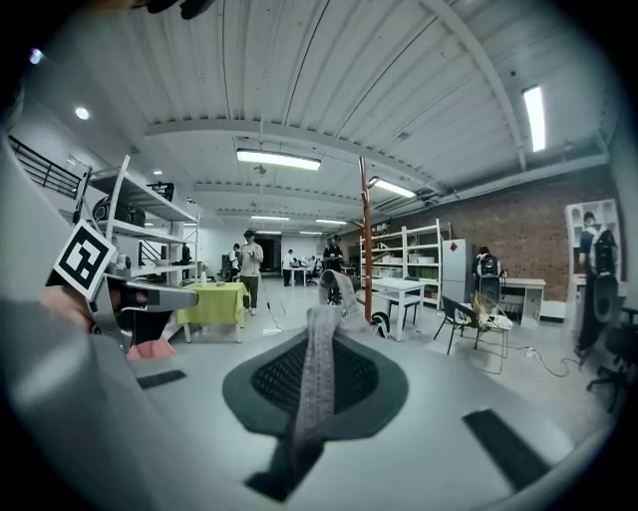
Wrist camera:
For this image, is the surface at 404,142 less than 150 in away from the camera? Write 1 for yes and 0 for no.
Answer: 1
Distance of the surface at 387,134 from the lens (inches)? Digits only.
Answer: 64.3
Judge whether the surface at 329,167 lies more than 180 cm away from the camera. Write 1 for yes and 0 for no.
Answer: 1
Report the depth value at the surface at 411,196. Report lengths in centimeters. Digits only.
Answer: 269.3
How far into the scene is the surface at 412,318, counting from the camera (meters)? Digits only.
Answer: 2.376
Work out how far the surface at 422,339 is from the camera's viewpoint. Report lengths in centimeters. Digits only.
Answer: 166.1
